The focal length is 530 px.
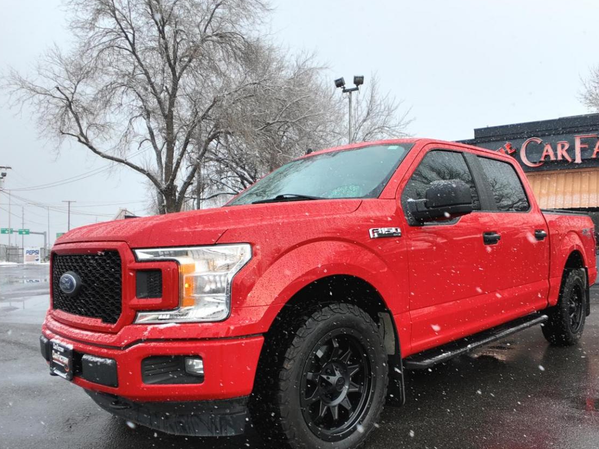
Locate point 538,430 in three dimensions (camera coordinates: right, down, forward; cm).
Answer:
(154, 133, 326)

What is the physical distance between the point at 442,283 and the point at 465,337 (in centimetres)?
73

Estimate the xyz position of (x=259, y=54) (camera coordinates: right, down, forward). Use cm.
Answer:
(-173, -745, 2386)

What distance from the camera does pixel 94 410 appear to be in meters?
3.98

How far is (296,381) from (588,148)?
663 inches

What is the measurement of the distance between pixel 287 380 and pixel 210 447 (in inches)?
39.3

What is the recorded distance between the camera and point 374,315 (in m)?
3.21

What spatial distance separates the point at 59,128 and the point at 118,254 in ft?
78.1

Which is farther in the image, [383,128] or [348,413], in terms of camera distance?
[383,128]

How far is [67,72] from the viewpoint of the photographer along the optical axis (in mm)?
23615

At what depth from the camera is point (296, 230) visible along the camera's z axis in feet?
9.11

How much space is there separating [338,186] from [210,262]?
1.34m

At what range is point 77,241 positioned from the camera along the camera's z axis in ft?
10.0

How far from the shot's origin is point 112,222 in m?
3.10

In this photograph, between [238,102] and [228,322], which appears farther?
[238,102]

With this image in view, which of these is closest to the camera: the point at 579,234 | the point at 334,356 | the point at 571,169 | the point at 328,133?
the point at 334,356

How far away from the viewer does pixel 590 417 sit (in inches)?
137

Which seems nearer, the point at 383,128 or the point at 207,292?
the point at 207,292

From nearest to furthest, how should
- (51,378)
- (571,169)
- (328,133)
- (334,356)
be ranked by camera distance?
(334,356) < (51,378) < (571,169) < (328,133)

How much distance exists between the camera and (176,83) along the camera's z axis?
2330 centimetres

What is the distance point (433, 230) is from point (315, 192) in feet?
2.76

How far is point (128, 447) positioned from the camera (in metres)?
3.24

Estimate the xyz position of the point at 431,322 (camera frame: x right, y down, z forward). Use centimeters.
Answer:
(88, 66, 345)
